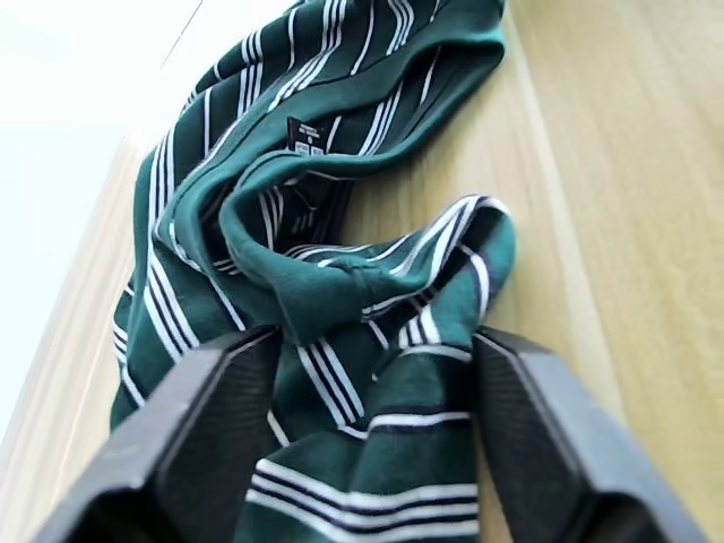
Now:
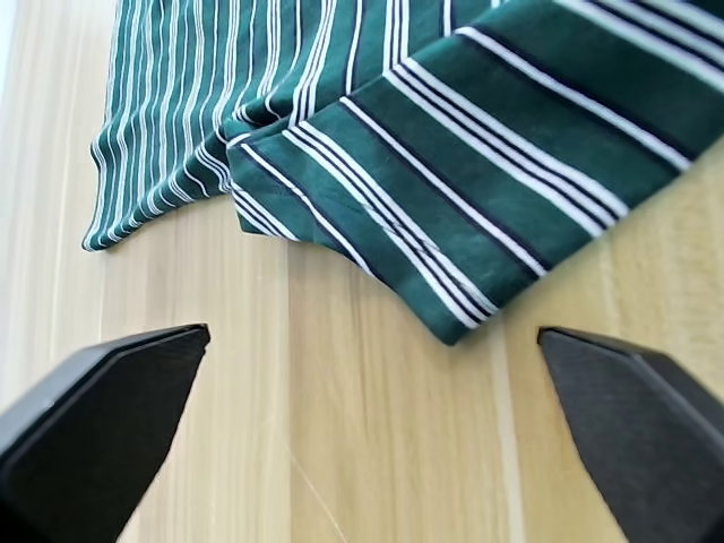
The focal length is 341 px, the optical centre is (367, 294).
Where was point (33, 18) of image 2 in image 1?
[87, 166]
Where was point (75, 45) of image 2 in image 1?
[113, 202]
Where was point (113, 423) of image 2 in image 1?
on the gripper
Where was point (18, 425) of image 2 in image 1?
on the gripper
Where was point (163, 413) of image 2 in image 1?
on the gripper
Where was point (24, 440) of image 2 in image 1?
on the gripper
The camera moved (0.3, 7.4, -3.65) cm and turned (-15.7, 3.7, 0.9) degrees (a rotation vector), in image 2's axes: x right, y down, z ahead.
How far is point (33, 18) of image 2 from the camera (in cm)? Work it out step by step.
Same point in image 1: (87, 166)
Lens distortion: too large to triangulate
Depth by eye ~ 51.6 cm
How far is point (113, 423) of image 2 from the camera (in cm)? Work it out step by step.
Same point in image 1: it moves with the camera, so can't triangulate
Depth by eye ~ 6.1 cm
